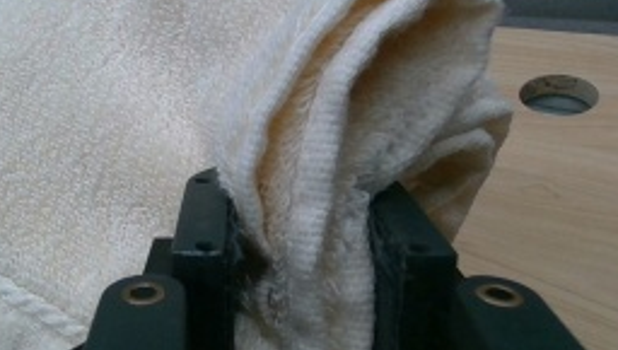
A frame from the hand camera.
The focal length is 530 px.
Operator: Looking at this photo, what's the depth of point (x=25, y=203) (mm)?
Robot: 89 mm
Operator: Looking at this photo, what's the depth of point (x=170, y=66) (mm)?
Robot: 92 mm
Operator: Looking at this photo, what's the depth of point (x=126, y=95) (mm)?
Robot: 92 mm
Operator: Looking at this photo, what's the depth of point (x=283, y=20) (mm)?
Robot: 84 mm
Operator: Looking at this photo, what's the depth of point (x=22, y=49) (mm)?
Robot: 101 mm
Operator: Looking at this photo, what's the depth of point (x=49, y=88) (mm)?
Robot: 95 mm
